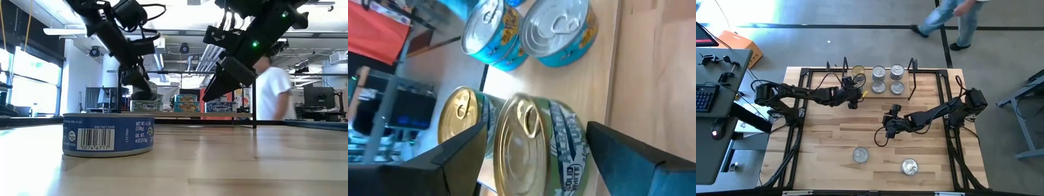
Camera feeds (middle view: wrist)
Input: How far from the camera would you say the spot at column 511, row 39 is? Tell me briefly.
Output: It's roughly 21.6cm from the lens.
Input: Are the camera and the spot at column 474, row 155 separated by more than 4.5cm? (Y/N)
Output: Y.
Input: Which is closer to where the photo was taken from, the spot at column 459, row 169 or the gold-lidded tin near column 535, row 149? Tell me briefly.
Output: The spot at column 459, row 169.
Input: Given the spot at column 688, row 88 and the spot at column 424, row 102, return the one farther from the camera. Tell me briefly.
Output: The spot at column 424, row 102 is farther.
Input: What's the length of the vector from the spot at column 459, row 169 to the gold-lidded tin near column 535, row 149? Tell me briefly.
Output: Approximately 6.6cm.
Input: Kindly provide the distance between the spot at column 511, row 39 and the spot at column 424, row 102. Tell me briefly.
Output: The distance is about 251.3cm.
